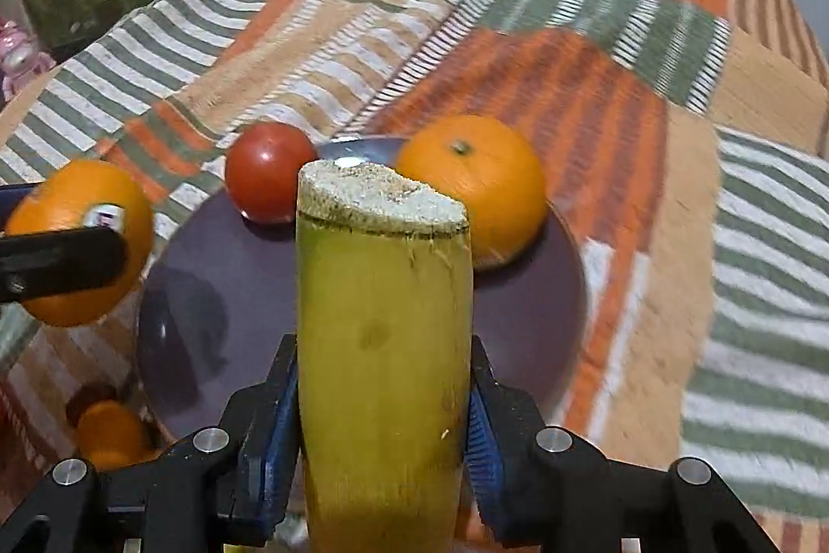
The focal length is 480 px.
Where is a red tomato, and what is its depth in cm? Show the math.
Pixel: (267, 156)
Edges: (247, 218), (284, 124)
Size in pixels = √((284 - 247)² + (218 - 124)²) = 101 px
Real size ≈ 4.8 cm
Depth = focal length · real size / size in pixels = 480 · 4.8 / 101 = 22.8 cm
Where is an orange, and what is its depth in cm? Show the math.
Pixel: (477, 160)
Edges: (435, 122), (531, 241)
Size in pixels = √((531 - 435)² + (241 - 122)²) = 153 px
Real size ≈ 6.3 cm
Depth = focal length · real size / size in pixels = 480 · 6.3 / 153 = 19.8 cm
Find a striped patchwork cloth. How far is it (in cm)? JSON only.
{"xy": [756, 338], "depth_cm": 15.4}
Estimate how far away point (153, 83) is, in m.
0.357
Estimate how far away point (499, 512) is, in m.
0.065
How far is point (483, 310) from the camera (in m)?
0.194
